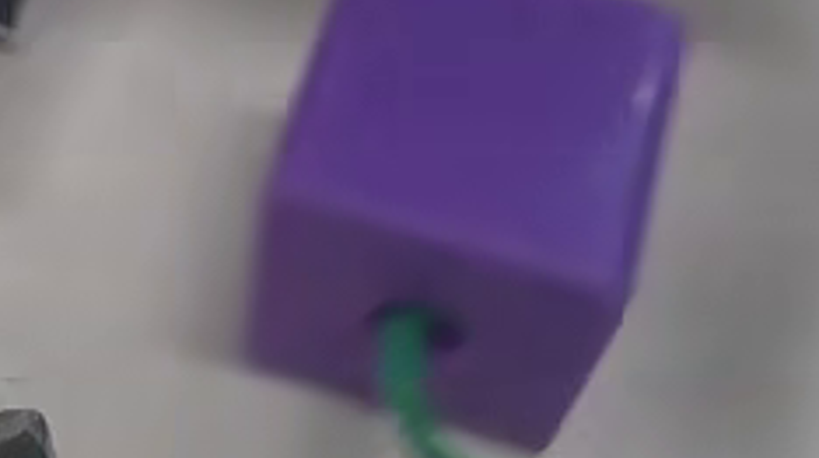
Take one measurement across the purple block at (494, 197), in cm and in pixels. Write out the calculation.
Physical size ≈ 2.8 cm
Opposite edges: (285, 131), (642, 245)
Size in pixels = √((642 − 285)² + (245 − 131)²) = 375 px
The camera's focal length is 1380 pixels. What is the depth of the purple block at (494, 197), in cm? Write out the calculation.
Depth = focal length × physical size ÷ size in pixels = 1380 × 2.8 ÷ 375 = 10.3 cm
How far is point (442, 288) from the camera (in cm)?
10.5
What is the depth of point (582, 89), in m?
0.109
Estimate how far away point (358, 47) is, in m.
0.108
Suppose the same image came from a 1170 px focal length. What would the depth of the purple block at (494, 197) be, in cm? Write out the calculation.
Depth = focal length × physical size ÷ size in pixels = 1170 × 2.8 ÷ 375 = 8.7 cm
